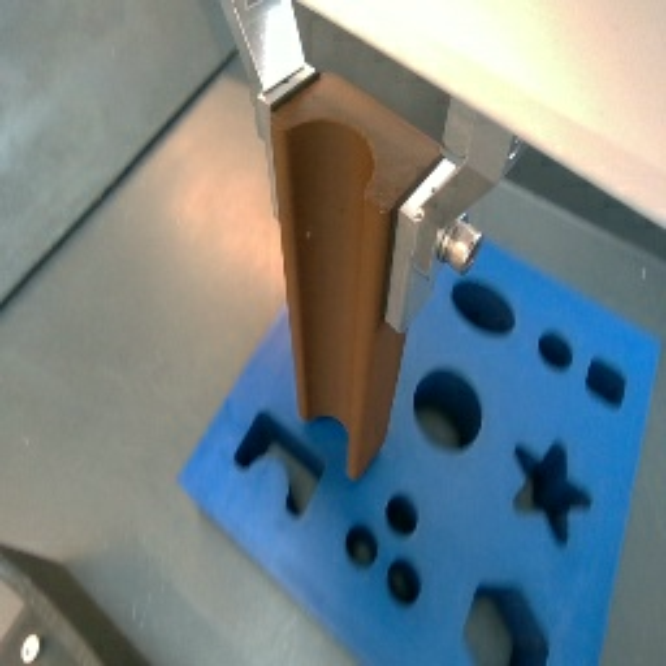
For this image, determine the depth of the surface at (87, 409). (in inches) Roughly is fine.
12 inches or so.
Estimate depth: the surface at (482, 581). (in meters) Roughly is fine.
0.22 meters.
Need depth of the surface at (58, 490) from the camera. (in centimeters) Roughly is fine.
29 centimeters or so.
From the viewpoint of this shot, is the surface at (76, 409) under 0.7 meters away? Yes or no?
yes
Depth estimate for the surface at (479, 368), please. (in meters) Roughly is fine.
Somewhere near 0.26 meters.
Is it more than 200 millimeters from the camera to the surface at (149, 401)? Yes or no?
yes
